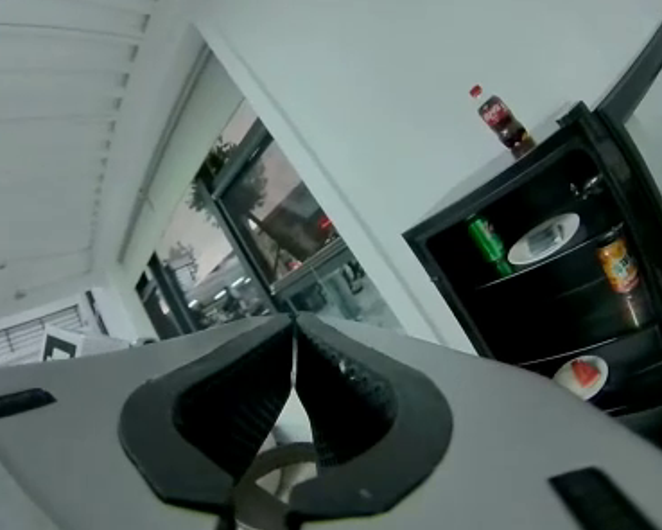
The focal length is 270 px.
depth reading for the spot at pixel (286, 178): 141 cm
the spot at pixel (253, 265) depth value: 174 cm
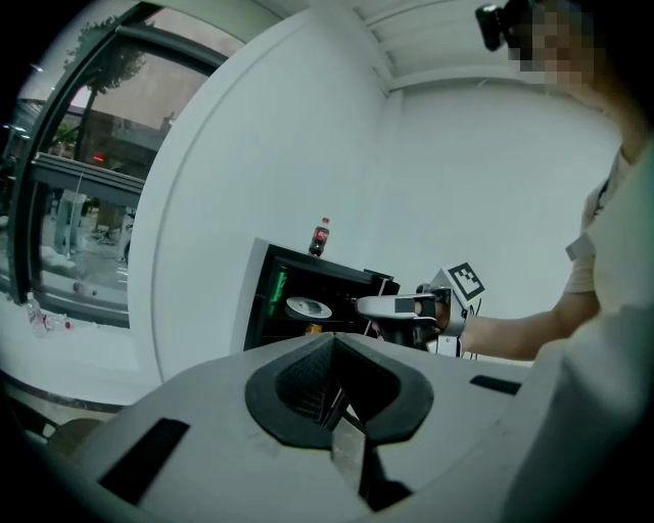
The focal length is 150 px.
depth reading for the spot at pixel (441, 206): 69 cm
the spot at pixel (379, 122) depth value: 92 cm
